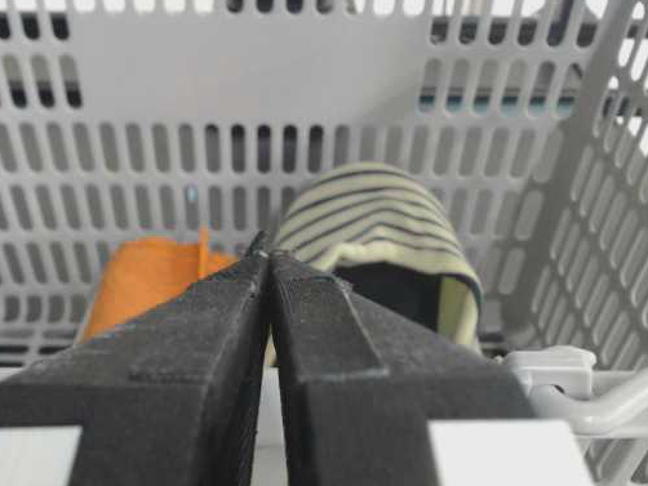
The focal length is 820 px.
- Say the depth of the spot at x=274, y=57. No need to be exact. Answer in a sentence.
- It's about 15 inches away.
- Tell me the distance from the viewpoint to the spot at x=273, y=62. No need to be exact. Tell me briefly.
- Maybe 15 inches.
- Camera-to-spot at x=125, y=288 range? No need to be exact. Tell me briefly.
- Estimated at 16 inches.
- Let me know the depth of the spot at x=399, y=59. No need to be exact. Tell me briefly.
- Looks like 16 inches.
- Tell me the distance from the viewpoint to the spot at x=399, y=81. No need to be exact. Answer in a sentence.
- The depth is 16 inches.
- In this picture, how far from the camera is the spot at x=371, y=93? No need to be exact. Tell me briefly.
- About 16 inches.
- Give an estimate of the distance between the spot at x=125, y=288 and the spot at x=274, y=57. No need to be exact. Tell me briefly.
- Around 5 inches, point to point.
